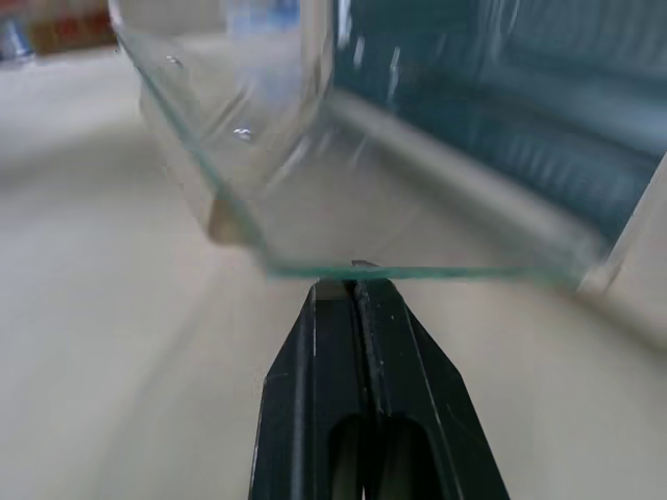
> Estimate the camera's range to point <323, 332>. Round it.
Roughly 0.07 m.
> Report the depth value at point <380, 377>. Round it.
It's about 0.06 m away.
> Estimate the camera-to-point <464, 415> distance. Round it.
0.06 m from the camera.
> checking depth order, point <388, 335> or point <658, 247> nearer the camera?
I'd say point <388, 335>.
